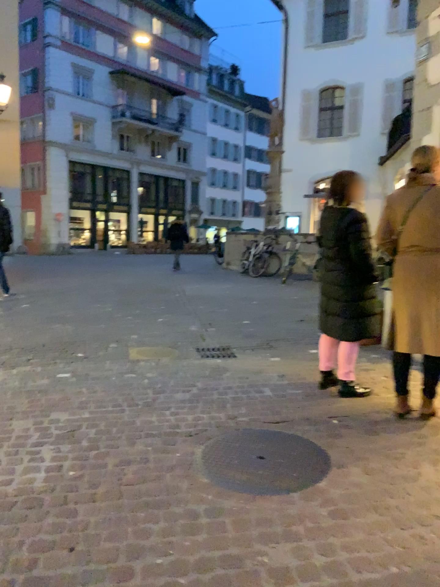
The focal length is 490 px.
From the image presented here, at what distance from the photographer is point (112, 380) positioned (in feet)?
12.8

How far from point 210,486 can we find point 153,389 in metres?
1.43

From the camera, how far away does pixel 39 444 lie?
2.77 m

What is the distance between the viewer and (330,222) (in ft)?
11.4

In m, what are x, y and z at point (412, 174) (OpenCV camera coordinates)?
(1.21, -0.71, 3.06)

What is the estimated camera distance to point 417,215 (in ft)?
9.68

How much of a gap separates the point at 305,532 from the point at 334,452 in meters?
0.76

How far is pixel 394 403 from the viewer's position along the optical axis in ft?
11.0

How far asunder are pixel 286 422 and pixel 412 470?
85cm

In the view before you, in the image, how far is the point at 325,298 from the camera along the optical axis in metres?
3.55

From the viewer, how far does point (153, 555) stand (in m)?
1.85

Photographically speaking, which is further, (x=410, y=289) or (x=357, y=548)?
(x=410, y=289)

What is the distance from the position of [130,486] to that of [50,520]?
39 centimetres

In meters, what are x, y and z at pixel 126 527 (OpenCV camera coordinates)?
(-0.39, 0.99, 2.02)

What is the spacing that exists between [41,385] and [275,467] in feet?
6.83

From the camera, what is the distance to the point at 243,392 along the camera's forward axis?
3.67m

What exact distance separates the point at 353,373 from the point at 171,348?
1.81m

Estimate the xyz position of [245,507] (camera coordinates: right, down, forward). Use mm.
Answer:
(117, 979, 2176)

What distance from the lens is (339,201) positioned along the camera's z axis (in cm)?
340
